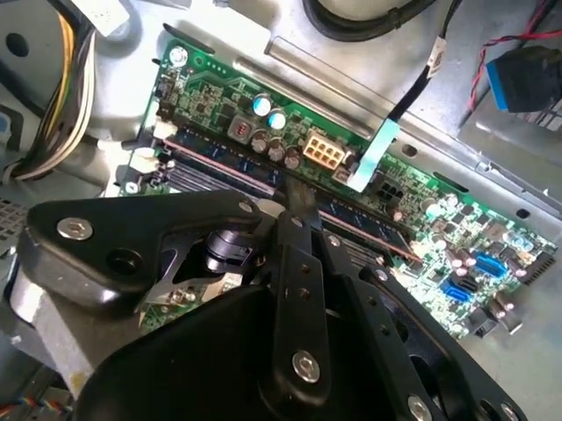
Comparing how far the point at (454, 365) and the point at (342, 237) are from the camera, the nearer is the point at (454, 365).
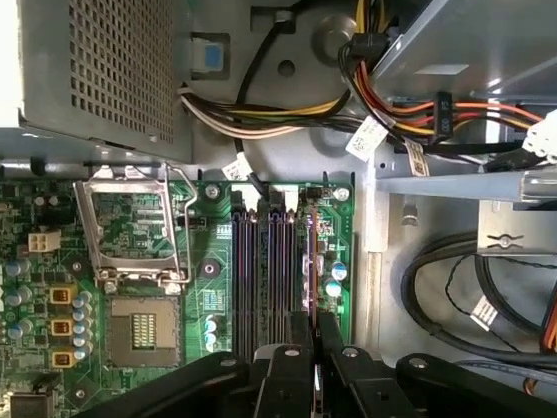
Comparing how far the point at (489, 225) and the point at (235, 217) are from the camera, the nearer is the point at (489, 225).
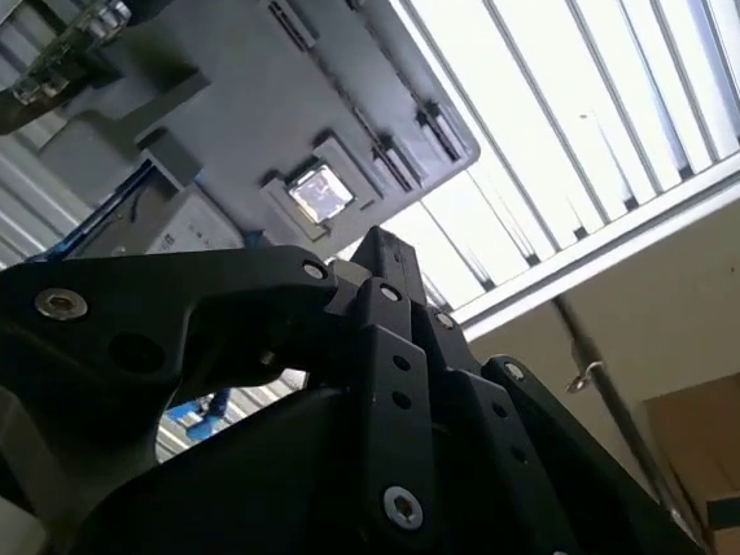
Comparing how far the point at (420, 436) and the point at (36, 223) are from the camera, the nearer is the point at (420, 436).
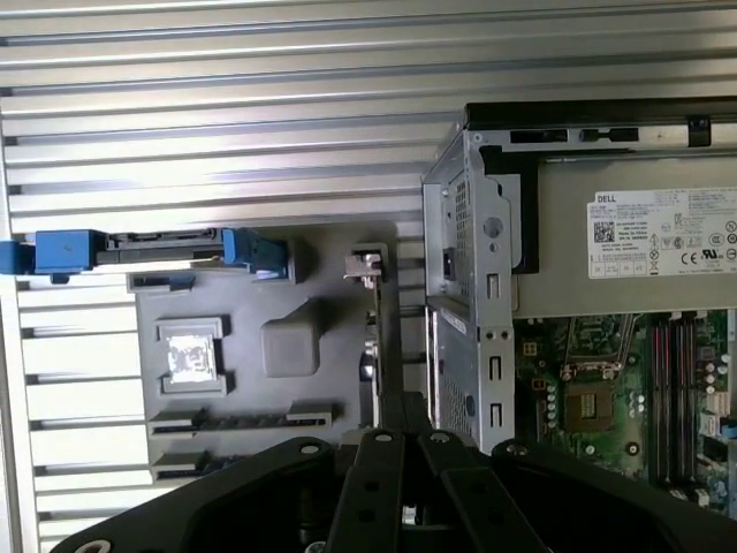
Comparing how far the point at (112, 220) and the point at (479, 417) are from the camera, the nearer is the point at (479, 417).
